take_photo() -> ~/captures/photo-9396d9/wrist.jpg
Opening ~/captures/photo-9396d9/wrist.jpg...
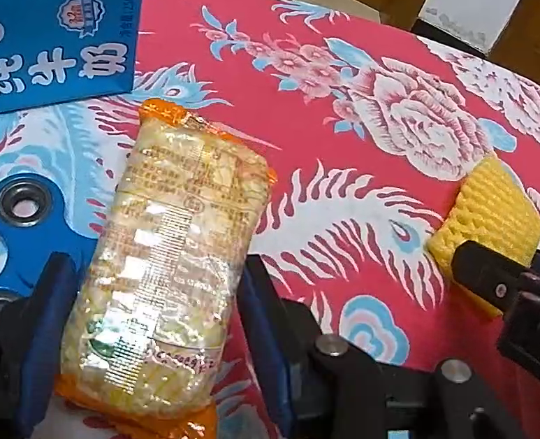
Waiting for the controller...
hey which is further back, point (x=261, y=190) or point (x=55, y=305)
point (x=261, y=190)
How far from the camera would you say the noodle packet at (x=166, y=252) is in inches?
4.3
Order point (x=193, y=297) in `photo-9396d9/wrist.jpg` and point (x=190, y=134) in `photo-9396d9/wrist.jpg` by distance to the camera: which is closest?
point (x=193, y=297) in `photo-9396d9/wrist.jpg`
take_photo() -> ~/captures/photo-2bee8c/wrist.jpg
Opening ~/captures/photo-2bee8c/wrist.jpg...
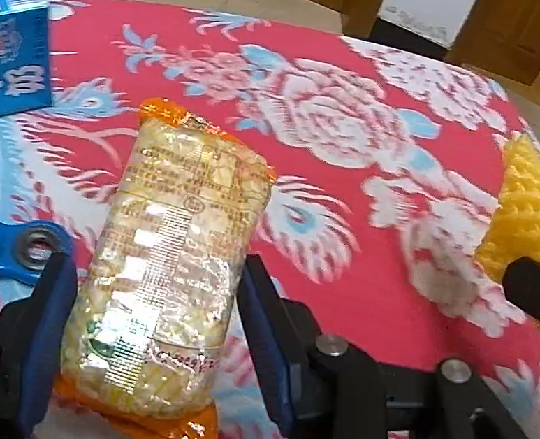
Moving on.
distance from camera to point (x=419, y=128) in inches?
12.1
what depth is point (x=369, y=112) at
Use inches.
11.7
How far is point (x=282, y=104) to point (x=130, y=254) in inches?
7.4
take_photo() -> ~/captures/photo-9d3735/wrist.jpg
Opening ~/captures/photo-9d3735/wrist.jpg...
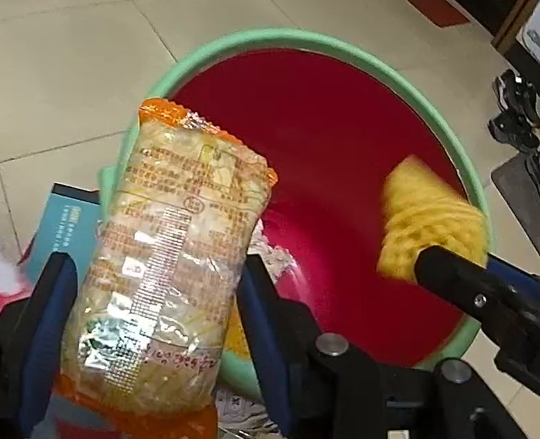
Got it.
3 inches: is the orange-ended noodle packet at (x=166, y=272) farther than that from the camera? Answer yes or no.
Yes
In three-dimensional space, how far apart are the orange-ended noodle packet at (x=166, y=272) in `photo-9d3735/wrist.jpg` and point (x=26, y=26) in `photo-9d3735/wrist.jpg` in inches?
45.5
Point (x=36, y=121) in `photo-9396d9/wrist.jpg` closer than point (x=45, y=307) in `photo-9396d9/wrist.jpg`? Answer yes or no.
No
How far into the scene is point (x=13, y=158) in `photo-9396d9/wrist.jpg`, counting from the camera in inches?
5.8
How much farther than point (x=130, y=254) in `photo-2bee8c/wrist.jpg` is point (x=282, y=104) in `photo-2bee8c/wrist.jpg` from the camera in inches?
6.4
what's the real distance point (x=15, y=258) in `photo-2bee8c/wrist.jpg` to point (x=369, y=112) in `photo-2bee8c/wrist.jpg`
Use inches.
9.7
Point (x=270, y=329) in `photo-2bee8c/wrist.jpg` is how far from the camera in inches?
3.6
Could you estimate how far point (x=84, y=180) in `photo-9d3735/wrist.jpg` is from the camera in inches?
31.0
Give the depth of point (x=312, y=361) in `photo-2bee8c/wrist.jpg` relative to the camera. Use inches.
3.3
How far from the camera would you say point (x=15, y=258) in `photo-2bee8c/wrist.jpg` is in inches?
5.7
